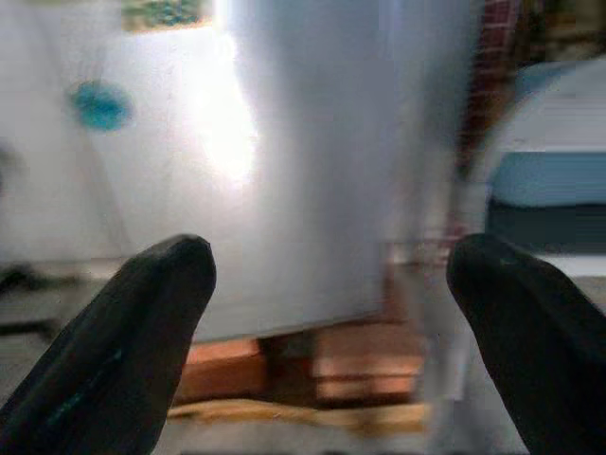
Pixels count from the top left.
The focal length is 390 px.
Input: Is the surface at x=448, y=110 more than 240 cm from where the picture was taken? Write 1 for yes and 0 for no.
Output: 0
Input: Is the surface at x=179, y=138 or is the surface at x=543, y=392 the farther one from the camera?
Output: the surface at x=179, y=138
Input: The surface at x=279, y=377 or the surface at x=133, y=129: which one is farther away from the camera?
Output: the surface at x=279, y=377
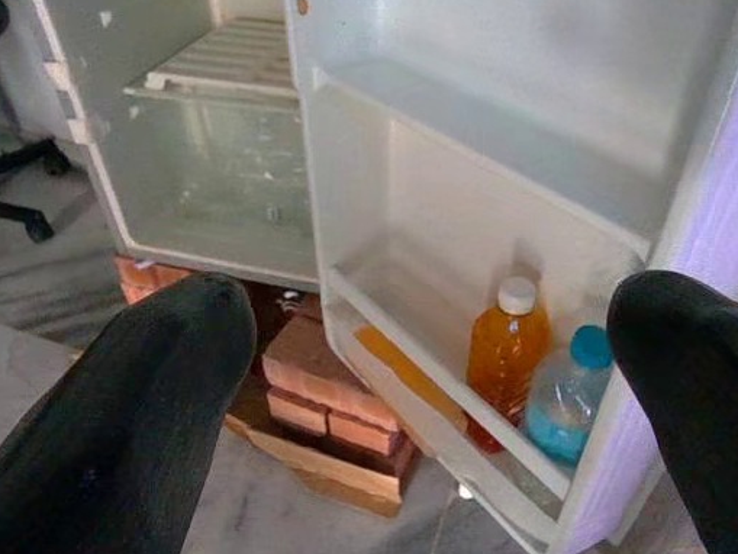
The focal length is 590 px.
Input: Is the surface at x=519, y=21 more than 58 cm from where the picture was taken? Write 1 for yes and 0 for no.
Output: 0
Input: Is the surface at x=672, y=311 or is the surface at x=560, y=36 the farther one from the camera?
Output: the surface at x=560, y=36
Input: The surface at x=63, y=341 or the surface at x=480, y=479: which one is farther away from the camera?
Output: the surface at x=63, y=341
